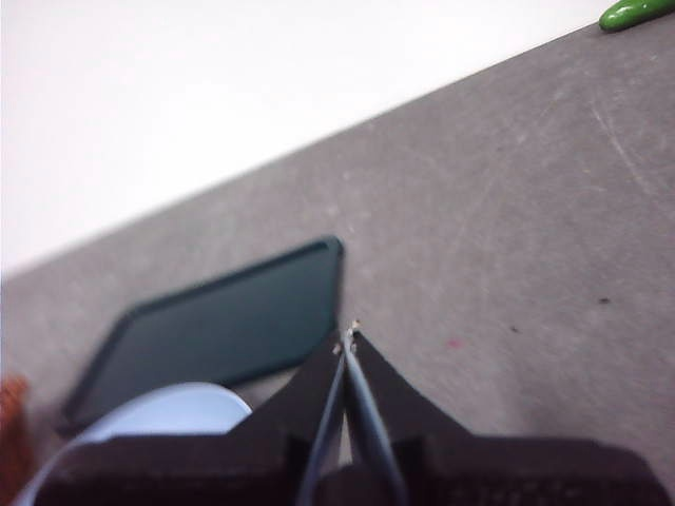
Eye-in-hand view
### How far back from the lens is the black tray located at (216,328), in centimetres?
Close to 41.8 cm.

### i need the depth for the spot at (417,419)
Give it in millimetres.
It's about 84 mm away.

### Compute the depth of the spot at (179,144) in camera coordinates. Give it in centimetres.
About 78.8 cm from the camera.

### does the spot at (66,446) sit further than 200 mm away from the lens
yes

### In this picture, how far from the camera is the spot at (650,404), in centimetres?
That's 21.9 cm.

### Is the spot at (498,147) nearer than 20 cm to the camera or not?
no

